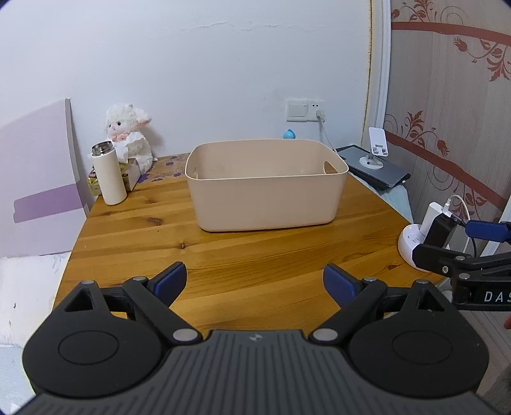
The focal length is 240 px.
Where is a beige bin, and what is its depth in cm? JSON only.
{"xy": [266, 183], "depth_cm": 38.0}
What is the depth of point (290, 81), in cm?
78.8
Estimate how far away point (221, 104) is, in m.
0.77
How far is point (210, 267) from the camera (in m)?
0.37
